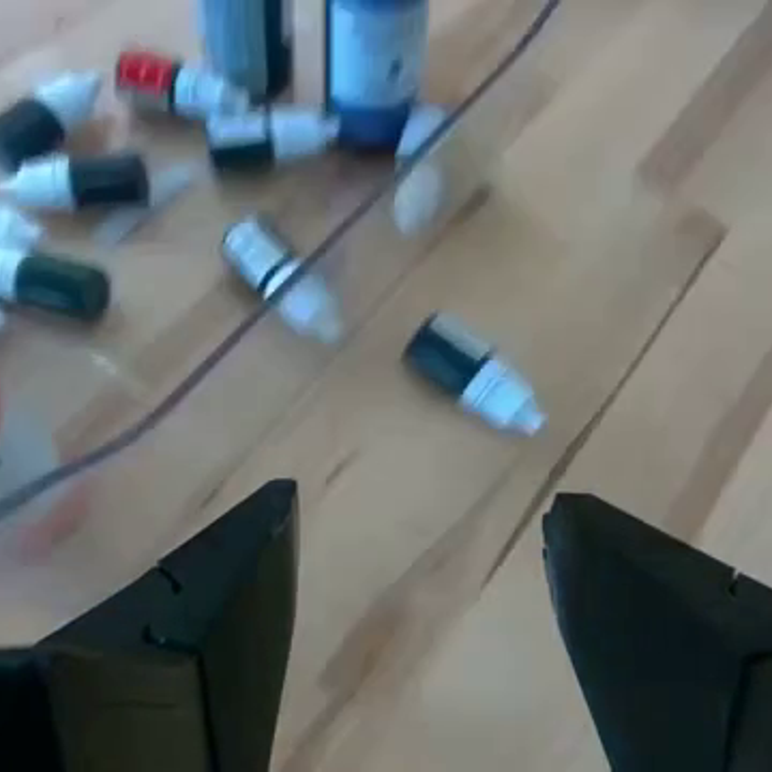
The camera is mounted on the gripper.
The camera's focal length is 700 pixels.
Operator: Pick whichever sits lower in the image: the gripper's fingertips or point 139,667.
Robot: Point 139,667
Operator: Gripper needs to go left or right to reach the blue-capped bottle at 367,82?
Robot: left
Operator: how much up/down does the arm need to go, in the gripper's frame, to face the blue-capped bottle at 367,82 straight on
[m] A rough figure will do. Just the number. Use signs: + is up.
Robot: 0.07
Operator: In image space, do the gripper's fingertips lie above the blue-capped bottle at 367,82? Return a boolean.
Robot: False
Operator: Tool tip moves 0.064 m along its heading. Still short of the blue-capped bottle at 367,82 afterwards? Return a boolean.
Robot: True
